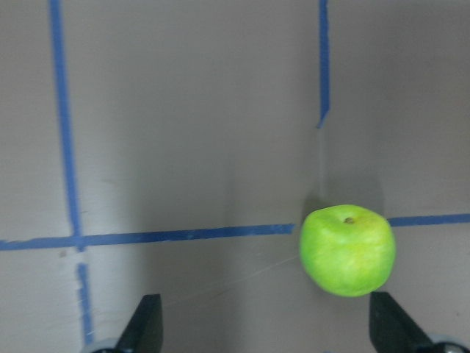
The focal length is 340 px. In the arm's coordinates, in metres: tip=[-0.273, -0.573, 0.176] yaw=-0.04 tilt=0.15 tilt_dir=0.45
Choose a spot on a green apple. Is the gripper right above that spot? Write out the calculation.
Green apple: at (346, 239)
Spot straight below the gripper: (227, 229)
Gap right in the image ≈ 0.091 m
Gap up in the image ≈ 0.001 m
Image right, in the arm's axes = (cos(yaw), sin(yaw)) = (cos(-0.04), sin(-0.04)) = (0.999, -0.040)
Image up, in the arm's axes = (-sin(yaw), cos(yaw)) = (0.040, 0.999)
Move = gap right * image right + gap up * image up = 0.091 * (0.999, -0.040) + 0.001 * (0.040, 0.999) = (0.091, -0.003) m
Target = tip + move = (-0.273, -0.573) + (0.091, -0.003) = (-0.182, -0.576) m
Length of the move = sqrt(0.091^2 + (-0.003)^2) = 0.091 m
Lined up (within 0.02 m)? 0.091 >= 0.02, so no
